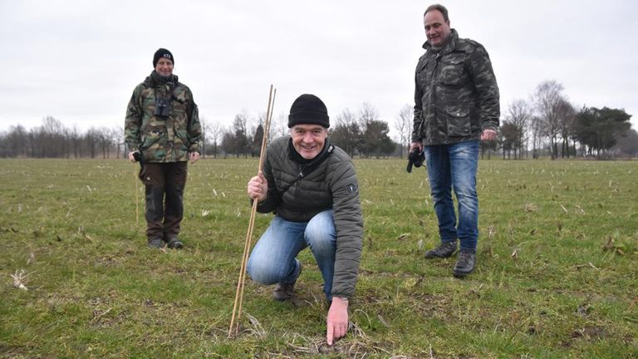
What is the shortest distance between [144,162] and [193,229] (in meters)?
1.63

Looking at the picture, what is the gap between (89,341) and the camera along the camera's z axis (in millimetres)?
2949

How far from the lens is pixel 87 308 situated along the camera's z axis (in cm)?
345

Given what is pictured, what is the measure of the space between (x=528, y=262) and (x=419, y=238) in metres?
1.60

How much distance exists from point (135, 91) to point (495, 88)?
4530mm

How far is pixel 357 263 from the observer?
3107 millimetres

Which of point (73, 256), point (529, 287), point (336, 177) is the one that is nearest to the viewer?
point (336, 177)

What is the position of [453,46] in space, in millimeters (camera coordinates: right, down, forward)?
(1484, -1457, 4598)

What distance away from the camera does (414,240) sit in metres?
5.98

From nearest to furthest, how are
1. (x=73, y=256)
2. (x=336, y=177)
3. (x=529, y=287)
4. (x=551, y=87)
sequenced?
(x=336, y=177), (x=529, y=287), (x=73, y=256), (x=551, y=87)

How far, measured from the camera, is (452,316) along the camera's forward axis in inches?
133

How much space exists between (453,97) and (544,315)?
2381 mm

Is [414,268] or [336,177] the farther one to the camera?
[414,268]

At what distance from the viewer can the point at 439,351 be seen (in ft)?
9.12

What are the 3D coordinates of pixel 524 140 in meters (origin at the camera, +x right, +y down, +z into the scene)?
(36.07, -6.92, 73.38)

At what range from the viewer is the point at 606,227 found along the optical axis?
662 cm

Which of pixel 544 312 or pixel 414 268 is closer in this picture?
pixel 544 312

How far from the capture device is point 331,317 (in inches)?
115

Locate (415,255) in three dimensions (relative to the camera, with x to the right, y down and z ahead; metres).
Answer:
(1.21, 0.95, 5.22)

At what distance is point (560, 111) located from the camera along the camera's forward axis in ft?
221

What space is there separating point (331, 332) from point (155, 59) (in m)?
4.39

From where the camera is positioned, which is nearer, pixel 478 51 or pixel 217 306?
pixel 217 306

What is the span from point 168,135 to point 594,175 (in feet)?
56.9
